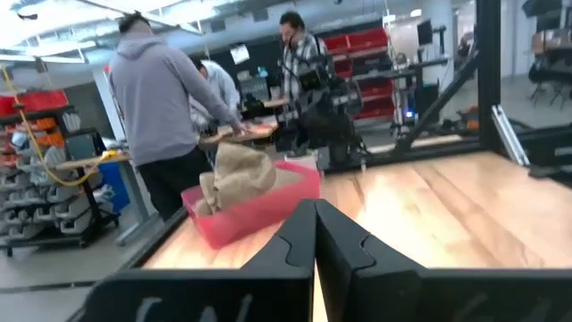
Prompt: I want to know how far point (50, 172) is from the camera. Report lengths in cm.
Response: approximately 245.1 cm

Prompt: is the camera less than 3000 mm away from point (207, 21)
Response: no

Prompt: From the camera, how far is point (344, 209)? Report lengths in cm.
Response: approximately 55.7 cm

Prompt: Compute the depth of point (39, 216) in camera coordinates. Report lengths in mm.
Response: approximately 2671 mm

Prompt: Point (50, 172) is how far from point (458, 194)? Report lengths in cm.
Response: approximately 303.7 cm

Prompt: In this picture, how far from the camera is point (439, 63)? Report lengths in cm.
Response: approximately 382.2 cm

